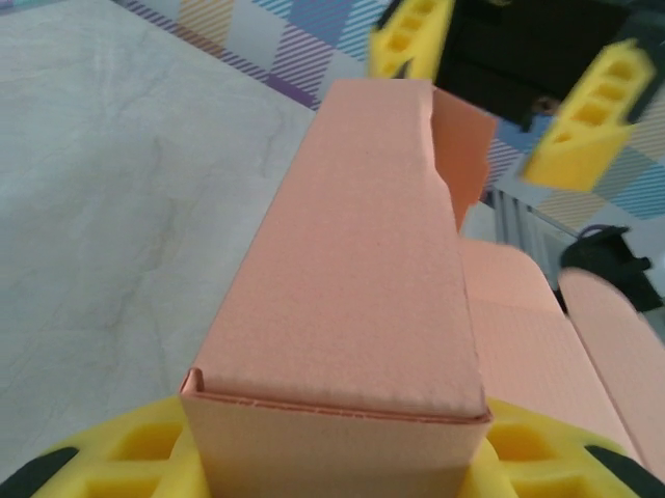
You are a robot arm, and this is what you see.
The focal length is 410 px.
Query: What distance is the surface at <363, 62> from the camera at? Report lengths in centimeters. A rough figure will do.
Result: Roughly 65 centimeters.
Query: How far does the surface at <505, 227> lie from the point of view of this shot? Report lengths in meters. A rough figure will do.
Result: Roughly 0.64 meters.
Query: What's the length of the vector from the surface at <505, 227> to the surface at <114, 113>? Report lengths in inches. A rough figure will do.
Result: Roughly 22 inches.
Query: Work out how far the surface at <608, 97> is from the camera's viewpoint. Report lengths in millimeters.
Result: Roughly 160 millimeters.
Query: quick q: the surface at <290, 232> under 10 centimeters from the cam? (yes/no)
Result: Yes.
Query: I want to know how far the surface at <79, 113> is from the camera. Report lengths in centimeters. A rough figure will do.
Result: Roughly 43 centimeters.
